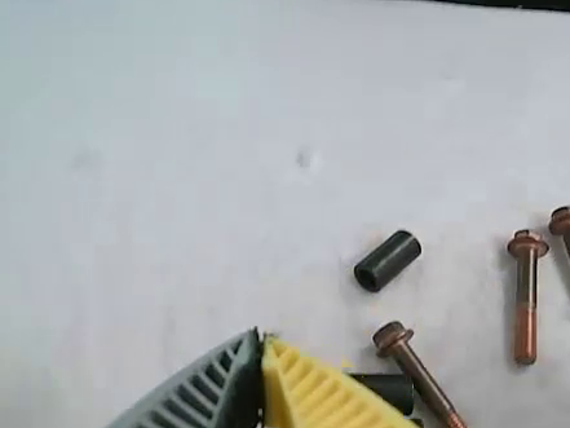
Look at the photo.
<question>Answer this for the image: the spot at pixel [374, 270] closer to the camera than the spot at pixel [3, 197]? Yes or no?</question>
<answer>yes</answer>
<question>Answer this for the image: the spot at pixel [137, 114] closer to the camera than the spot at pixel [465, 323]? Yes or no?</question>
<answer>no</answer>
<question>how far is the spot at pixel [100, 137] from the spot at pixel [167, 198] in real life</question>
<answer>My estimate is 65 millimeters.</answer>
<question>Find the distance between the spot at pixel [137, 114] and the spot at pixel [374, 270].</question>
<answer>That's roughly 180 millimeters.</answer>
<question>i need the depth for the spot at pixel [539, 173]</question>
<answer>Depth: 320 millimeters.</answer>
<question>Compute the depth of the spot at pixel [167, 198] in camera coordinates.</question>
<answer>Roughly 316 millimeters from the viewpoint.</answer>
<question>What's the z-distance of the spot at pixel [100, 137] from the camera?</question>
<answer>Somewhere near 346 millimeters.</answer>
